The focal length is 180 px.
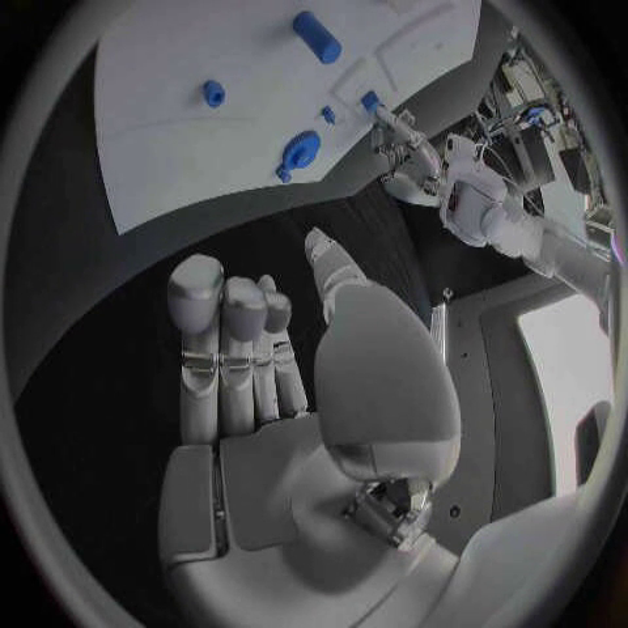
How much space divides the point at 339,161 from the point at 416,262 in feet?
7.984

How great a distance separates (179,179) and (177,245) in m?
0.143

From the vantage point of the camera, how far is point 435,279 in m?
2.513

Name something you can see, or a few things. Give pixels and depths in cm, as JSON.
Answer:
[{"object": "disc", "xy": [301, 153], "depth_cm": 21.4}]

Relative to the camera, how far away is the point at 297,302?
2.697ft

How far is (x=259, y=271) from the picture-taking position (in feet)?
2.360

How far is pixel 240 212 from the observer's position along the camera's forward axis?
309mm

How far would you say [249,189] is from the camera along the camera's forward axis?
0.238 m

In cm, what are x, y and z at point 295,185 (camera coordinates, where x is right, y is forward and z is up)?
(-3.4, 35.0, 22.4)

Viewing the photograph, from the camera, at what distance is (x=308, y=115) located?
16.6 cm

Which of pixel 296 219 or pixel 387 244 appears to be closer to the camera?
pixel 296 219

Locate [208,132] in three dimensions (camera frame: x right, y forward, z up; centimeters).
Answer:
(-9.3, 11.2, 13.0)

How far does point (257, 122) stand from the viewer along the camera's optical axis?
13.7 cm

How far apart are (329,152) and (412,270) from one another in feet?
7.303

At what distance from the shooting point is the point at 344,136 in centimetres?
25.1

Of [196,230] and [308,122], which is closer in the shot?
[308,122]

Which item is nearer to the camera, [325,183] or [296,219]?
[325,183]

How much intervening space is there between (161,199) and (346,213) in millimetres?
1241
